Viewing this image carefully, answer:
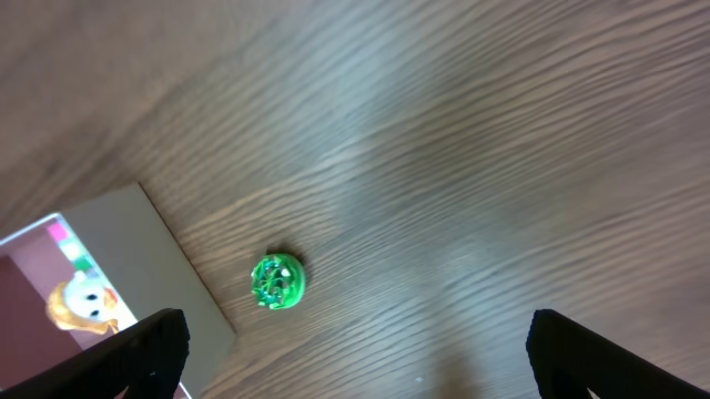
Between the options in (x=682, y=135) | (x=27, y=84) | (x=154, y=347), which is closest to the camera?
(x=154, y=347)

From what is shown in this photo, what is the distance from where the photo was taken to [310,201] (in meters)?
0.34

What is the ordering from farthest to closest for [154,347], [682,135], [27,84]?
[27,84], [682,135], [154,347]

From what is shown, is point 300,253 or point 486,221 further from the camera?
point 300,253

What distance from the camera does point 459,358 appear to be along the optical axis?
372 millimetres

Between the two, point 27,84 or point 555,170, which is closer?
point 555,170

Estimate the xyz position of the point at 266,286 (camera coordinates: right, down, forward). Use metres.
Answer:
(-0.080, 0.083, 0.337)

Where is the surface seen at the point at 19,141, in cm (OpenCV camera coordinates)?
(-33.2, -5.7, 35.6)

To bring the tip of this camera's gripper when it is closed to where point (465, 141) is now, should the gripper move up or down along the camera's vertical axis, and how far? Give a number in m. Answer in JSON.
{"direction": "up", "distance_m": 0.084}

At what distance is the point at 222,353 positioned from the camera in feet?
1.18

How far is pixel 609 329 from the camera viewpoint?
34.5 cm

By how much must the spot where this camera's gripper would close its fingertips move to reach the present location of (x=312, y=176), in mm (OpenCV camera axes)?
(-36, -55, 240)

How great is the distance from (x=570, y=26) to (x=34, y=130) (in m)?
0.49

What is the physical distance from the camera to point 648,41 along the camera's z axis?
27.6 centimetres

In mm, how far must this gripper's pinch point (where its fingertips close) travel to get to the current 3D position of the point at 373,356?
318

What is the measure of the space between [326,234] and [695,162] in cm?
32.0

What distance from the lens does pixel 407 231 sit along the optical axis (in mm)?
339

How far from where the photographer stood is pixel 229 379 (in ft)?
1.35

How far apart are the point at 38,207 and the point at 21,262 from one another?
7.5cm

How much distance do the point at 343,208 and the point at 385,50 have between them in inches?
5.66

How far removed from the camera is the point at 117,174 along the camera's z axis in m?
0.35

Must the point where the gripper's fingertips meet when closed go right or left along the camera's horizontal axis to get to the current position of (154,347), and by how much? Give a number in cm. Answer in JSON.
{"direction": "left", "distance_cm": 4.4}

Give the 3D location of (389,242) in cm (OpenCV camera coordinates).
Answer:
(3.6, 4.2, 34.4)

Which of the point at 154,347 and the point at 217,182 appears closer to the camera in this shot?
the point at 154,347

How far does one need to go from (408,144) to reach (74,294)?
0.31 metres

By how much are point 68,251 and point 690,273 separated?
1.830 ft

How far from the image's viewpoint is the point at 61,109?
342mm
